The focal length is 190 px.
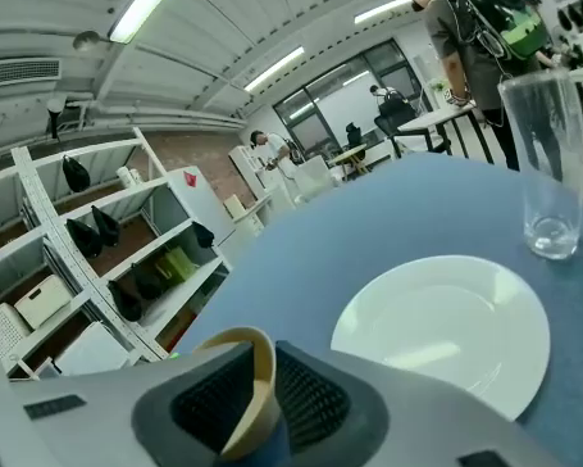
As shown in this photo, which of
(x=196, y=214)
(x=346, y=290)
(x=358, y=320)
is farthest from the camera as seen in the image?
(x=196, y=214)

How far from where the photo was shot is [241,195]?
11.957ft

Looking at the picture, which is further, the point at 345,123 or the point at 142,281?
the point at 345,123

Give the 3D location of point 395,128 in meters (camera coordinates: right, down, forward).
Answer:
(1.220, -1.200, 2.008)

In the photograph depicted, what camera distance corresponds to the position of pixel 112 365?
559 mm

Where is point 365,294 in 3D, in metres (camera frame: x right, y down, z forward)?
(0.071, 0.056, 0.174)

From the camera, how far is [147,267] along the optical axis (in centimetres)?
152.8

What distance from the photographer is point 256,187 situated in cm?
397.4

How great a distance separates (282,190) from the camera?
146.95 inches

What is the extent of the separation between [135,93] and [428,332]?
3148 millimetres

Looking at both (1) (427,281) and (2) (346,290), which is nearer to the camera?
(1) (427,281)

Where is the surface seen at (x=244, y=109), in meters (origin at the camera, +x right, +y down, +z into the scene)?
(-1.122, -3.175, 4.372)

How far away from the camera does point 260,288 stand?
329 mm

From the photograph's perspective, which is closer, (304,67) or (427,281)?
(427,281)

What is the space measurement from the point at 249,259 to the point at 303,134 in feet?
16.566

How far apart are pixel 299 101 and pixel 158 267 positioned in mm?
4904

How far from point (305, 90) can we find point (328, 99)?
1.999 ft

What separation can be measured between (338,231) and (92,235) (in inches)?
46.42

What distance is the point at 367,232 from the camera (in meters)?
0.312

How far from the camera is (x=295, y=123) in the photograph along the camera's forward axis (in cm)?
467.7

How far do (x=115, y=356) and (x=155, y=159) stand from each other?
1.481 m

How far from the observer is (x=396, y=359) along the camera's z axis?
12.0 cm

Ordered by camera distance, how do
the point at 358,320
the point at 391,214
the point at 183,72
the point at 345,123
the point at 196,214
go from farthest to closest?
the point at 345,123
the point at 183,72
the point at 196,214
the point at 391,214
the point at 358,320
